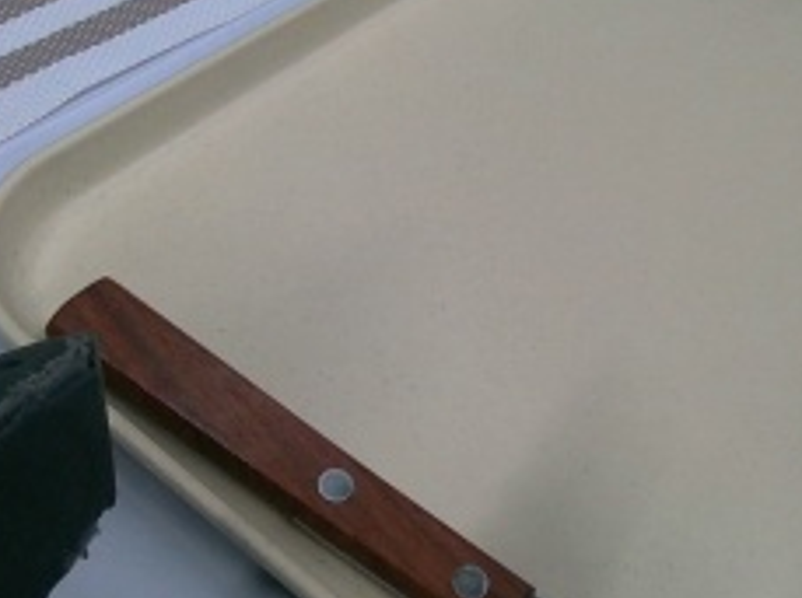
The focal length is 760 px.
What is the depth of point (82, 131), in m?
0.17
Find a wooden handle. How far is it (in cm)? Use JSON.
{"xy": [169, 375], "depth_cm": 13.6}
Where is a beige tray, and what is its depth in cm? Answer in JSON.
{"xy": [691, 134], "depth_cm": 22.3}
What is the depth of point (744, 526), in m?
0.15
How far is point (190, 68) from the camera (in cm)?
18.3
